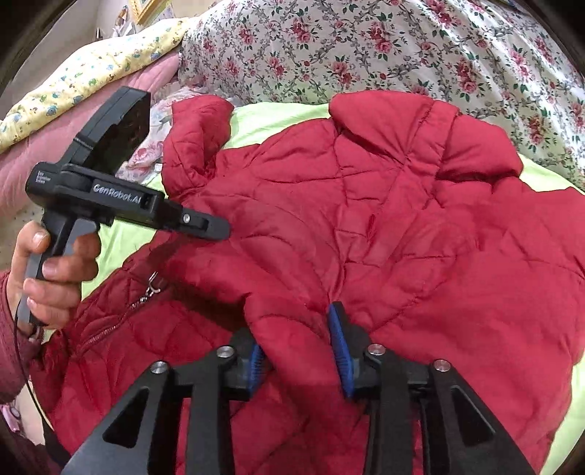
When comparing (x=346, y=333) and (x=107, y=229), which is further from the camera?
(x=107, y=229)

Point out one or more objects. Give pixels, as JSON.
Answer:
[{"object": "yellow patterned blanket", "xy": [84, 69]}, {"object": "floral quilt", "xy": [366, 48]}]

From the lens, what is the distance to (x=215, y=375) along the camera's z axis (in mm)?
64

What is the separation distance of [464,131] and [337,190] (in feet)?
0.561

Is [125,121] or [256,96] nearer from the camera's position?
[125,121]

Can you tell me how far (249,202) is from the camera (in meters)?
0.174

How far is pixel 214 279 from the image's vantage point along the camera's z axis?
0.130 m

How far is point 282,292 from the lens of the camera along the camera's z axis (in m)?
0.124

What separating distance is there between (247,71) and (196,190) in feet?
1.213

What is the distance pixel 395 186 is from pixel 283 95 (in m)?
0.371

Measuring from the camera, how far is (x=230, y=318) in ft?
0.515

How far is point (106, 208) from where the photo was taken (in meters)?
0.096

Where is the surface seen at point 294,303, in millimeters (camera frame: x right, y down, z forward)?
(-1, 28, 119)

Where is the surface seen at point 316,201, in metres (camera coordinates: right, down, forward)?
(0.019, -0.046, 0.207)

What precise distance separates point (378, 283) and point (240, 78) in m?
0.554

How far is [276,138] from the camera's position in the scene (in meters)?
0.286

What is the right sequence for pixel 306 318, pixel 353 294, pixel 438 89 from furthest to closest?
pixel 438 89
pixel 353 294
pixel 306 318

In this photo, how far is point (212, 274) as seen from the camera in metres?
0.131
